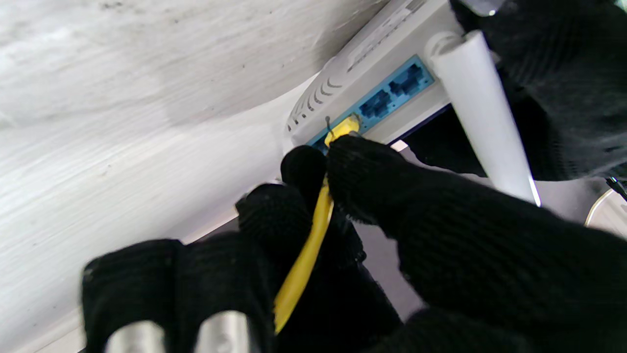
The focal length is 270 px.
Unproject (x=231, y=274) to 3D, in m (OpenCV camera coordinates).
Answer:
(-0.019, 0.024, 0.066)

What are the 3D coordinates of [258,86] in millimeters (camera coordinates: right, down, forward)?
(-34, -61, 179)

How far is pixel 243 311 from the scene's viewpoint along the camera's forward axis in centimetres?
6.1

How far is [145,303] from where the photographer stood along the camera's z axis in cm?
6.5

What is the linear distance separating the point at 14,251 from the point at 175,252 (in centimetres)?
17.3

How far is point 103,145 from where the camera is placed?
133mm

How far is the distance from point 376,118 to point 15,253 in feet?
0.781

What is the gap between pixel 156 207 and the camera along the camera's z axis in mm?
254

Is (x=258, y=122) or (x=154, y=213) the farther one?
(x=154, y=213)

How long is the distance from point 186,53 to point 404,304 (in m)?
0.582

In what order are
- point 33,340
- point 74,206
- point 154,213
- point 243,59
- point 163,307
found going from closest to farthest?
point 163,307
point 243,59
point 74,206
point 154,213
point 33,340

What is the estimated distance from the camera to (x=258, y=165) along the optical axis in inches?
14.23

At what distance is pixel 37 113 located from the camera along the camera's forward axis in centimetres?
9.5

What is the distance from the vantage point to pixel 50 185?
0.132 meters

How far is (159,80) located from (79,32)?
3.8cm

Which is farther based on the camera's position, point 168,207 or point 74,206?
point 168,207

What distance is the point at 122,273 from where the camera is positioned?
0.223 ft

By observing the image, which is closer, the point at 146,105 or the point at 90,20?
the point at 90,20

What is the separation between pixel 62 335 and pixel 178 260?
57.3cm

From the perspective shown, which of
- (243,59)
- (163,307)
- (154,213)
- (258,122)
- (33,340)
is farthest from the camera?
(33,340)

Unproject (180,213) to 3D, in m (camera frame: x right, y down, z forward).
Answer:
(-0.154, 0.042, 0.319)

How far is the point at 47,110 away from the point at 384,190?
4.85 inches

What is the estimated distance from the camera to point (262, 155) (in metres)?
0.329
